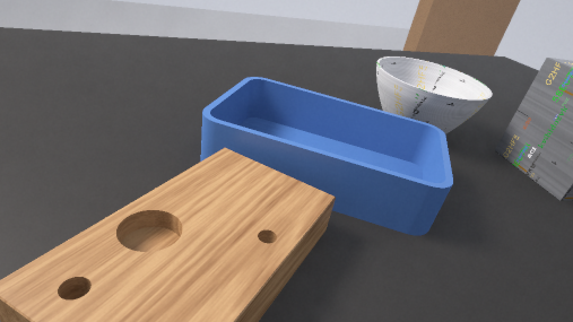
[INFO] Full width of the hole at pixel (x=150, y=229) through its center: 2.5 centimetres
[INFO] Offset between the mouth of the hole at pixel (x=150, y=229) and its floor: 1.0 centimetres
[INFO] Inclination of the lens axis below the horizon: 31°
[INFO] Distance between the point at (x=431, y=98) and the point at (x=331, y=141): 8.5 centimetres
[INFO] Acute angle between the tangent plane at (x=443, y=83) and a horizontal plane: 68°
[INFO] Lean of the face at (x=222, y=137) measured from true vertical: 0°
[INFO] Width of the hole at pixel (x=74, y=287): 1.0 centimetres
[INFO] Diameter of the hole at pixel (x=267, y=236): 0.8 centimetres
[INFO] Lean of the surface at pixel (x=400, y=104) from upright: 25°
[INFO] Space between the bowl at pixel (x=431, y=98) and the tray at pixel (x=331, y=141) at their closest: 2.8 centimetres
